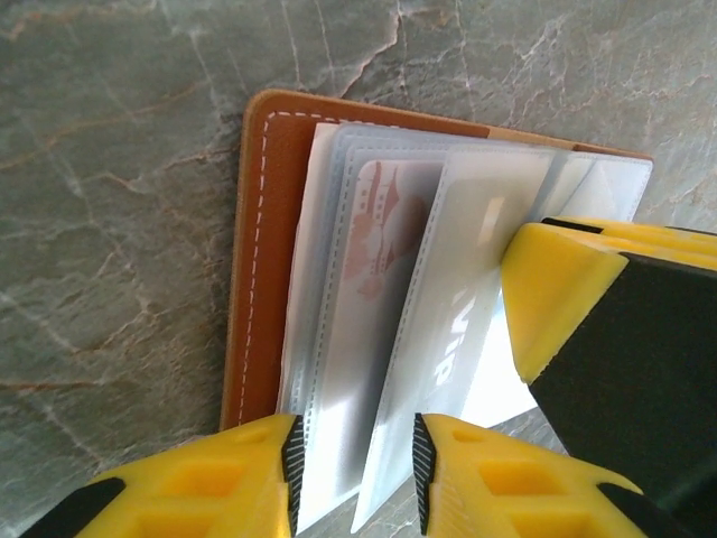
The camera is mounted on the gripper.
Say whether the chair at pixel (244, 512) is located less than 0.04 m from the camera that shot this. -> Not in view.
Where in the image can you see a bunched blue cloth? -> Can't see any bunched blue cloth.
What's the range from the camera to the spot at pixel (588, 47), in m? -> 0.115
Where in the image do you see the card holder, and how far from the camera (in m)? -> (263, 224), 0.076 m
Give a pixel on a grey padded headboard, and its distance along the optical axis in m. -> Not in view.
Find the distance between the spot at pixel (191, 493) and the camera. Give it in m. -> 0.070
